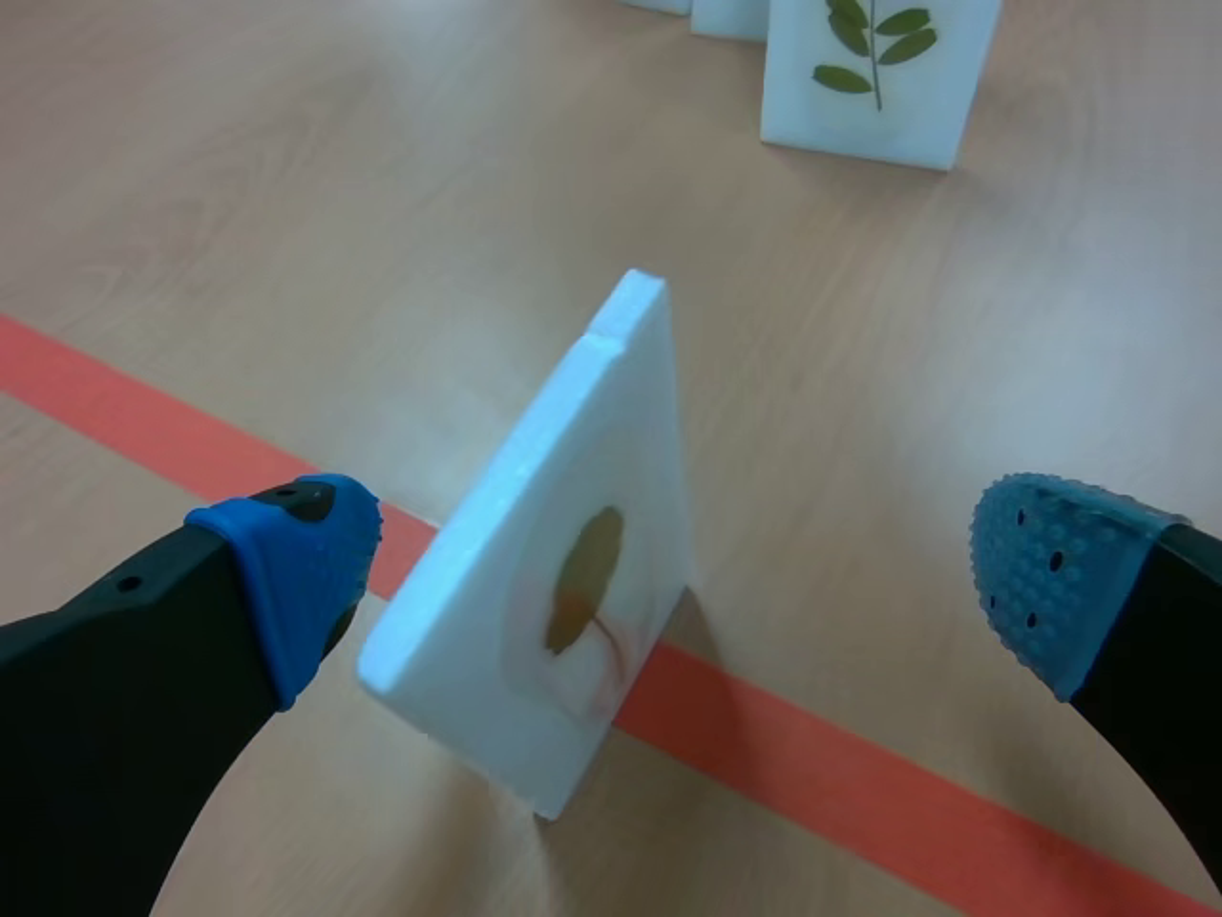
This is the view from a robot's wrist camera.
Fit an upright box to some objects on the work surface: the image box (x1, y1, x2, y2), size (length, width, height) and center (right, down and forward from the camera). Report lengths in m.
1. white rectangular block: [359, 271, 693, 818], [0.059, 0.012, 0.083], [-0.004, 0.024, 0.116] m

